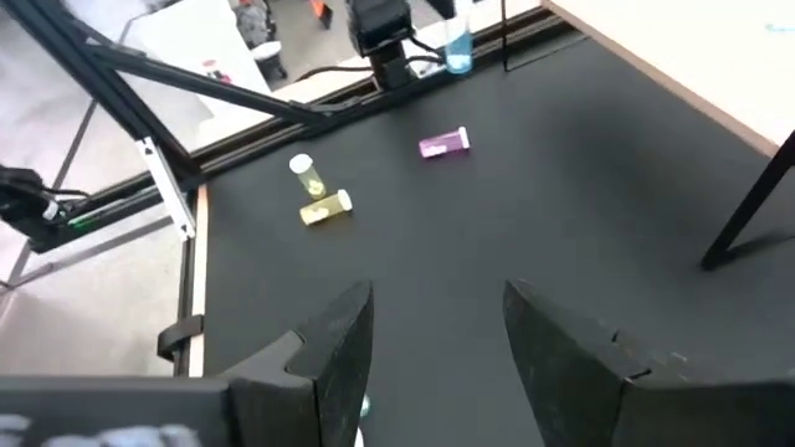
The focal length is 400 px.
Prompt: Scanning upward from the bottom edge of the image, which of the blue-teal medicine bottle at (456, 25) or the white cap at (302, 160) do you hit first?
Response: the white cap

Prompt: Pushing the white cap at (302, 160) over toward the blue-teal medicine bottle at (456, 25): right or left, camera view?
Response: right

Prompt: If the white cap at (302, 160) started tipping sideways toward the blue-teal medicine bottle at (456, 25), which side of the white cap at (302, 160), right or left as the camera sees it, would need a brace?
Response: right

